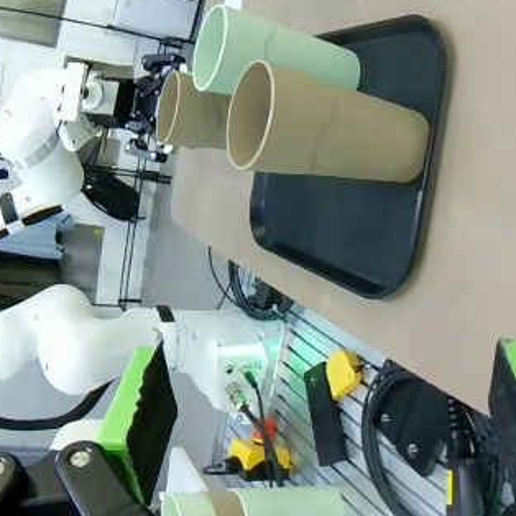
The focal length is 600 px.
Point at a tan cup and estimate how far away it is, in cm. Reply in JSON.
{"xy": [293, 122], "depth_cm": 42.5}
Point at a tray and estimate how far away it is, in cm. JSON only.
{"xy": [352, 232], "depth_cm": 59.4}
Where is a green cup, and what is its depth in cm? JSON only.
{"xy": [235, 40], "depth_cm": 52.7}
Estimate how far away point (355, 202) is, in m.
0.597
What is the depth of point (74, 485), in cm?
8.7
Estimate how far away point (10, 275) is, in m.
3.569
